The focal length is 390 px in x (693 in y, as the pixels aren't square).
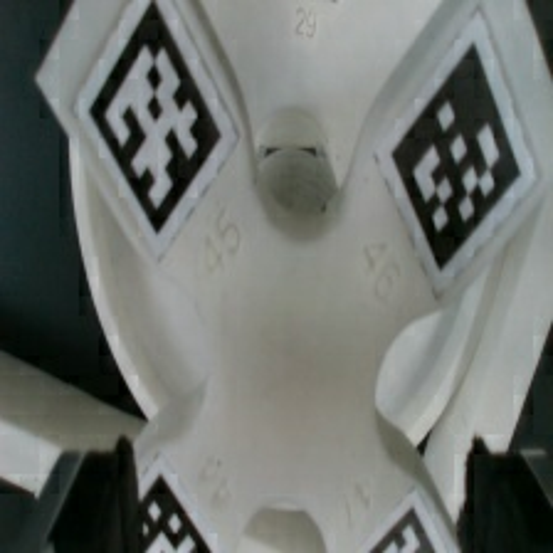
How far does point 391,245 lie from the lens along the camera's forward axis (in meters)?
0.085

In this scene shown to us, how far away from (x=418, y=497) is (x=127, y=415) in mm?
176

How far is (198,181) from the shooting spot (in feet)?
0.277

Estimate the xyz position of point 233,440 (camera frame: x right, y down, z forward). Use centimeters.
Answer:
(-1.2, 2.4, 9.7)

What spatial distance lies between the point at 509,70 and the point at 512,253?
0.395ft

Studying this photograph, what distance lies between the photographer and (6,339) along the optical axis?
0.217 metres

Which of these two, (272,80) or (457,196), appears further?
(272,80)

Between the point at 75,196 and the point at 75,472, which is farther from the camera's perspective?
the point at 75,196

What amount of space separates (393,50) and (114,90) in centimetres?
13.6

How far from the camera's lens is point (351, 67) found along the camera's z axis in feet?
0.596

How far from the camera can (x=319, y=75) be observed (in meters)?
0.183

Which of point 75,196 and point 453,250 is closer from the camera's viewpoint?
point 453,250

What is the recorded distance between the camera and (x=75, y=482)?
7.1cm

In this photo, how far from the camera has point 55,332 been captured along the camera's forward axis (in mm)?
216

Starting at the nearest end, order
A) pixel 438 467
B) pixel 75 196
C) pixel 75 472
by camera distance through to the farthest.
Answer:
1. pixel 75 472
2. pixel 75 196
3. pixel 438 467

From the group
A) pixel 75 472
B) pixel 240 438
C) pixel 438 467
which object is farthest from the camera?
pixel 438 467

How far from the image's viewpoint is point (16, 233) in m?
0.205

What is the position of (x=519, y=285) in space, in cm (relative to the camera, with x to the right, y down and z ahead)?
(10.8, 0.3, 17.6)

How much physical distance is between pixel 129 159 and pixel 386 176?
5.5 centimetres

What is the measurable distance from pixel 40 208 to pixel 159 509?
14.6 centimetres

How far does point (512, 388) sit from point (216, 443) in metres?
0.154

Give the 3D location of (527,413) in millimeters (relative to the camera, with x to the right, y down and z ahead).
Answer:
(138, 45, 219)

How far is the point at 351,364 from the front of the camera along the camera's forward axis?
92 mm
